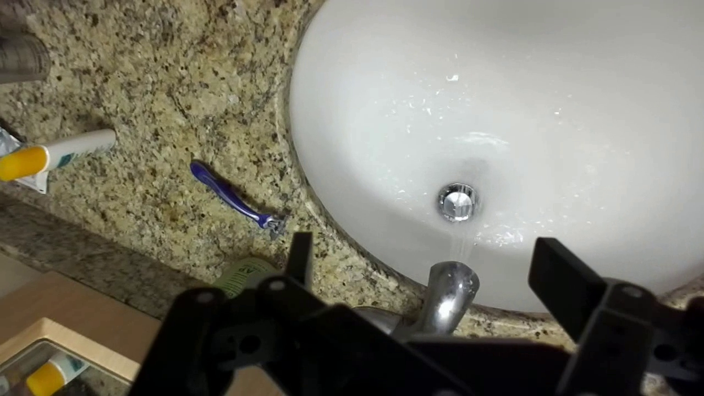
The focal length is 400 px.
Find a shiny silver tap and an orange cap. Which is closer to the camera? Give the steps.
Shiny silver tap: at (453, 279), depth ≈ 33.7 cm
Orange cap: at (23, 164), depth ≈ 38.7 cm
Compare the depths: 33.7 < 38.7
Closer to the camera: shiny silver tap
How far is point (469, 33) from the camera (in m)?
0.337
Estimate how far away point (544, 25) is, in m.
0.318
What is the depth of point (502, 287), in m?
0.411
